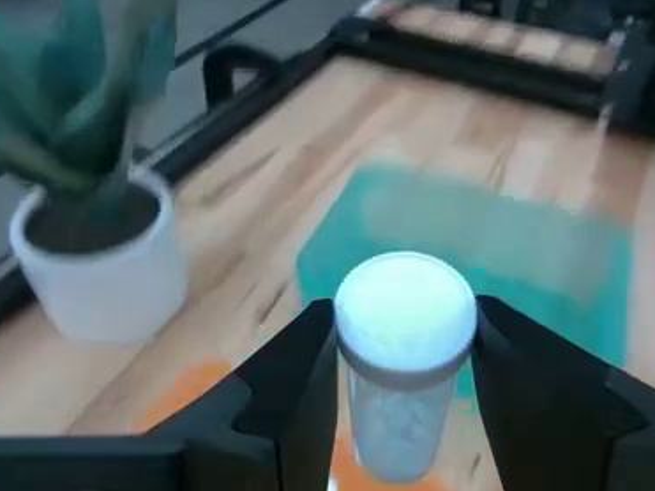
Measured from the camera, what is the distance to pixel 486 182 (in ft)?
1.631

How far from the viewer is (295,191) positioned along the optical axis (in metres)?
0.491

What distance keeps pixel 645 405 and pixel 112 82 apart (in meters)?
0.250

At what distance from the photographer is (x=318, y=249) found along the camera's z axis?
0.365m

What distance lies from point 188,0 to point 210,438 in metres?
3.284

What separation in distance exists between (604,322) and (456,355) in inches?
11.29

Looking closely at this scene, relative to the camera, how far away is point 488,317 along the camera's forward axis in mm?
95

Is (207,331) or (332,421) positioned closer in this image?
(332,421)

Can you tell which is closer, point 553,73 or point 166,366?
point 166,366

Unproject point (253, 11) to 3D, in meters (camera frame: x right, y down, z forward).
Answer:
(-0.377, -1.194, 2.886)

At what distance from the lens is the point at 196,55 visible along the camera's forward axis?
2.533m

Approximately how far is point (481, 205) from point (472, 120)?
0.685 feet

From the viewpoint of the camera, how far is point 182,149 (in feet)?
1.669

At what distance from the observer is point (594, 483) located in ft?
0.199

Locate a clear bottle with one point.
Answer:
[398, 364]

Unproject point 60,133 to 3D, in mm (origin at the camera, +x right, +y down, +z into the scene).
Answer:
(-124, -52, 268)

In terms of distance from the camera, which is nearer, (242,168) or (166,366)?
(166,366)

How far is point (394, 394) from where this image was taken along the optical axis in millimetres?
101
